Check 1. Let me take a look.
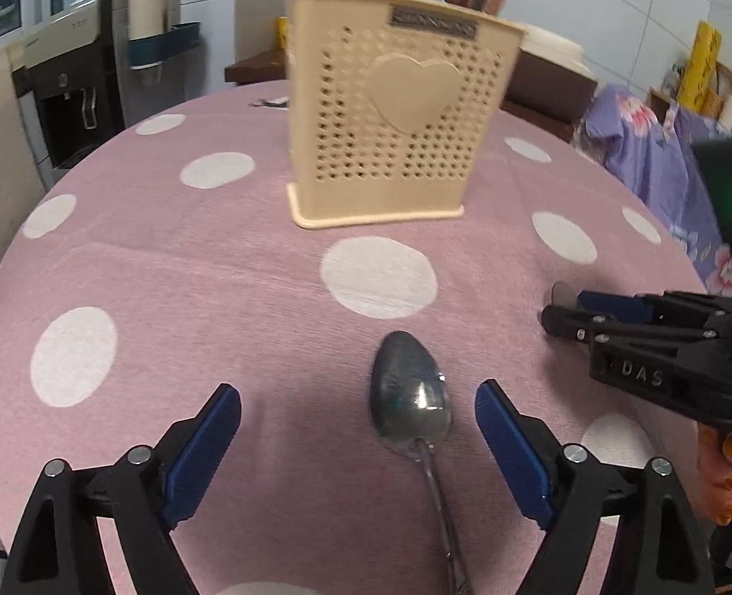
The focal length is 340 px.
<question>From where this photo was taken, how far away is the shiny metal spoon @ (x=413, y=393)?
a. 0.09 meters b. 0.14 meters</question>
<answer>b. 0.14 meters</answer>
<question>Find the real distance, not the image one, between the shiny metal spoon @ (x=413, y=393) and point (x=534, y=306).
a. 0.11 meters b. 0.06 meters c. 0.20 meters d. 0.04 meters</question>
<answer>a. 0.11 meters</answer>
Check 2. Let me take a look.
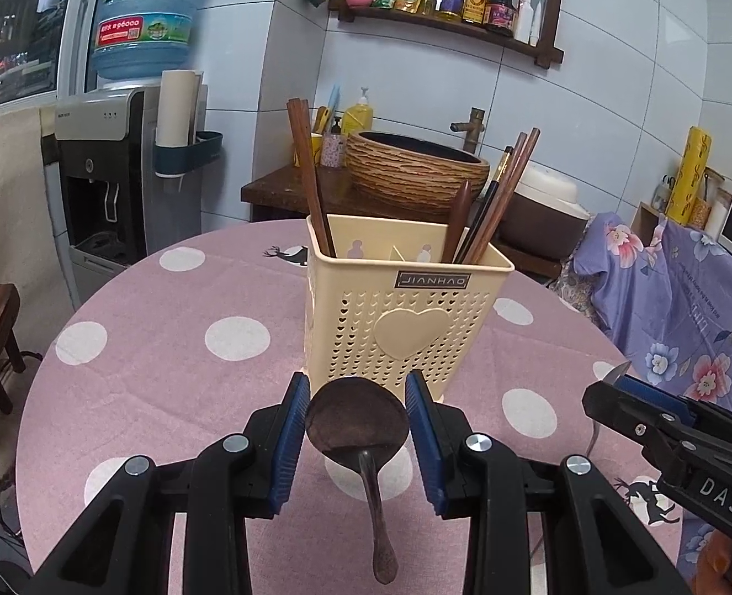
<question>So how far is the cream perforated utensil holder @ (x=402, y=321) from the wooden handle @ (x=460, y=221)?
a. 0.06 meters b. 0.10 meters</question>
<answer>b. 0.10 meters</answer>
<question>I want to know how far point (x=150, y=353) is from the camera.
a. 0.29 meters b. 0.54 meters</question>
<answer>a. 0.29 meters</answer>
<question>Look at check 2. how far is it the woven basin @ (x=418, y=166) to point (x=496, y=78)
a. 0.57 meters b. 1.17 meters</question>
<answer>a. 0.57 meters</answer>
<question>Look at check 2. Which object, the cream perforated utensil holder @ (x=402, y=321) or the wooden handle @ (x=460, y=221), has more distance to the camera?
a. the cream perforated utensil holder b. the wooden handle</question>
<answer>b. the wooden handle</answer>
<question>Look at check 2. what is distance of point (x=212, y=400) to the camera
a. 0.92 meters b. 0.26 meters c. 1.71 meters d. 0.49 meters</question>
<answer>b. 0.26 meters</answer>
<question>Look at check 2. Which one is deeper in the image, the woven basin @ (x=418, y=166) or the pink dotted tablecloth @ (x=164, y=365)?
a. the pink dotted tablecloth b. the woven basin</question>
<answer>b. the woven basin</answer>
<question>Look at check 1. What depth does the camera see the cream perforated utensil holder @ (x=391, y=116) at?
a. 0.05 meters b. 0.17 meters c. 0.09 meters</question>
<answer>b. 0.17 meters</answer>
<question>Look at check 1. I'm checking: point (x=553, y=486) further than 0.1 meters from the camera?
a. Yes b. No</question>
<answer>b. No</answer>
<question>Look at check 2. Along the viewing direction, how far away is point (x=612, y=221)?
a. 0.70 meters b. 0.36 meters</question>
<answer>a. 0.70 meters</answer>
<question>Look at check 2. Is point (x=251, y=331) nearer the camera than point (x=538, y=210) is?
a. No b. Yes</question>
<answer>b. Yes</answer>
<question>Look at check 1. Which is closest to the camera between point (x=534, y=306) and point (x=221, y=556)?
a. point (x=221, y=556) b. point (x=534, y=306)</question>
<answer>a. point (x=221, y=556)</answer>
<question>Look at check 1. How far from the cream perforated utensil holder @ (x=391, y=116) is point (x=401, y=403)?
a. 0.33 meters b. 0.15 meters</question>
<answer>b. 0.15 meters</answer>
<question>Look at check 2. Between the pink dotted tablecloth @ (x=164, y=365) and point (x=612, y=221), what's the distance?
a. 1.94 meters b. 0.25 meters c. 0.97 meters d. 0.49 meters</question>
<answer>c. 0.97 meters</answer>
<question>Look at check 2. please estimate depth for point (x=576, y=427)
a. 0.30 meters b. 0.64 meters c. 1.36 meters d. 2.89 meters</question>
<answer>a. 0.30 meters</answer>
